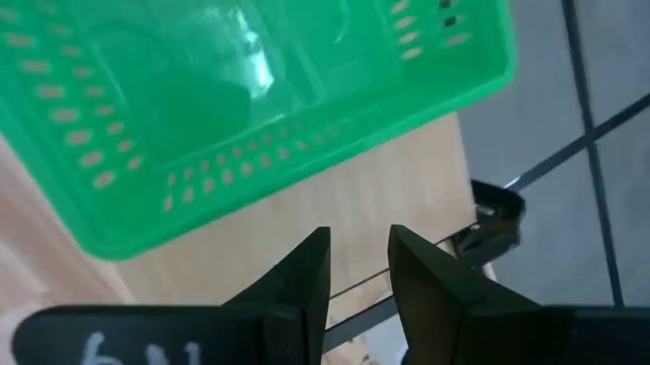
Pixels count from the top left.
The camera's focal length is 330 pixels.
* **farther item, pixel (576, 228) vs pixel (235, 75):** Pixel (576, 228)
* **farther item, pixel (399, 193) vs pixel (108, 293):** Pixel (399, 193)
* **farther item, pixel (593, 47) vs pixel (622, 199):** Pixel (622, 199)
